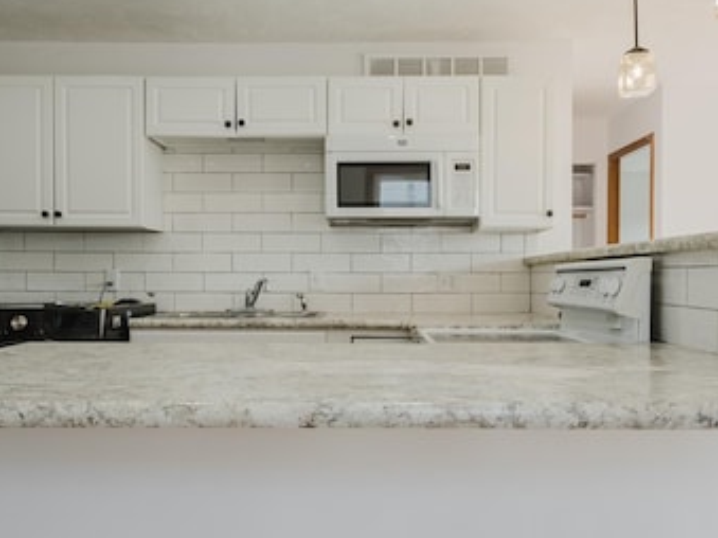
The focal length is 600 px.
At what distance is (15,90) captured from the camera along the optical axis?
3.00 meters

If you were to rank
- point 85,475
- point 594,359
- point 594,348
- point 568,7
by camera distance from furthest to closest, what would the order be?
point 568,7 → point 594,348 → point 594,359 → point 85,475

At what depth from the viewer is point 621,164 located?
5256mm

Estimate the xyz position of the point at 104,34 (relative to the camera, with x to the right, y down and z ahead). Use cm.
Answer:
(-135, -125, 320)

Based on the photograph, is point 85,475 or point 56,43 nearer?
point 85,475

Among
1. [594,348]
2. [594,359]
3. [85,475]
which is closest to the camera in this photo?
[85,475]

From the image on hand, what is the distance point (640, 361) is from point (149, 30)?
117 inches

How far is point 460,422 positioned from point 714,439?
0.43 m

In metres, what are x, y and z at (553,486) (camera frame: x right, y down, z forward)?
(0.27, 0.30, 0.85)

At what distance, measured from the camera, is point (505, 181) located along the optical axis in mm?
3028

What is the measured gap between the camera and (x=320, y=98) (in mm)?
2998

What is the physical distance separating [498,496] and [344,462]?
8.7 inches

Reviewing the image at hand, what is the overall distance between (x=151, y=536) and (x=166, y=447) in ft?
0.41

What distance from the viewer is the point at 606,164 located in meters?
5.28

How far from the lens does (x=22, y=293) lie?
3326 mm

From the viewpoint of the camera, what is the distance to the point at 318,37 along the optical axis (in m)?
3.19

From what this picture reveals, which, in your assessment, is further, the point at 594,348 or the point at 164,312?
the point at 164,312

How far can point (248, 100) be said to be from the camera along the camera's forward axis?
2995 millimetres

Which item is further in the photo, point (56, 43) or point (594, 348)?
point (56, 43)

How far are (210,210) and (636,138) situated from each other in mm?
3381

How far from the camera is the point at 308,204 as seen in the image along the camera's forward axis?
11.0 ft

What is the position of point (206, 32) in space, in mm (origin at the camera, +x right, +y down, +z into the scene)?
(-799, -1242, 3144)

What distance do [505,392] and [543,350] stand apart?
0.50m
